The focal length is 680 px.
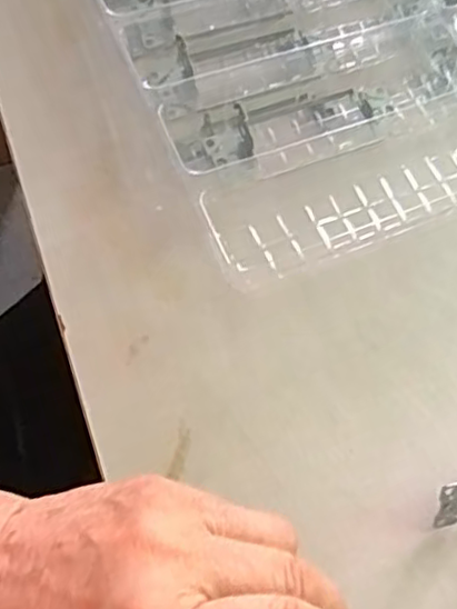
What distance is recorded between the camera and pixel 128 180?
0.378m

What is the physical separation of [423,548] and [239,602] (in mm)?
116

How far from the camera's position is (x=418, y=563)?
295mm

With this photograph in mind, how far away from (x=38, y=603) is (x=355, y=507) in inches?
5.68

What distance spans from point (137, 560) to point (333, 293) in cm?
17.0

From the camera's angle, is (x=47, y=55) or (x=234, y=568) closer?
(x=234, y=568)

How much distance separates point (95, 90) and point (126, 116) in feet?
0.095

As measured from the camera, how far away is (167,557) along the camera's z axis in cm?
22.1

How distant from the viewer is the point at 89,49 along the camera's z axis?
41.1cm

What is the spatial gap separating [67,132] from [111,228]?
2.83 inches

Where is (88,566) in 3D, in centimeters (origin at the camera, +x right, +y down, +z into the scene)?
(-4.2, 7.9, 22.1)

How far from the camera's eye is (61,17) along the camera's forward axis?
42.2 cm

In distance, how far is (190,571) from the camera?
8.65 inches

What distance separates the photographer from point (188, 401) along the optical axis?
0.324 meters

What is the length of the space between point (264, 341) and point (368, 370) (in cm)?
5.4

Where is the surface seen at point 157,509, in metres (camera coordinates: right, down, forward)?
(-0.023, 0.067, 0.238)

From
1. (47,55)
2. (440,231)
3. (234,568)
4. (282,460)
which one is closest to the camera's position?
(234,568)

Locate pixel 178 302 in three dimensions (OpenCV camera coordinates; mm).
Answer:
(-24, -2, 344)

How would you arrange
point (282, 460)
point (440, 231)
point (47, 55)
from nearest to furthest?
point (282, 460)
point (440, 231)
point (47, 55)

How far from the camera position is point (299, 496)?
31.0 cm

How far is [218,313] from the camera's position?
33.7 cm
